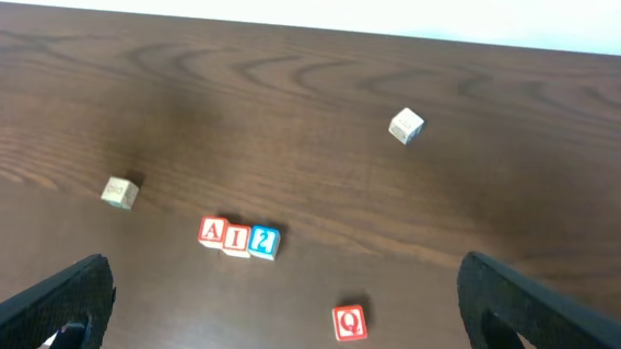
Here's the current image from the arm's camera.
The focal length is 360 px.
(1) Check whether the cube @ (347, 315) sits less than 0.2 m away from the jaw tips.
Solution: no
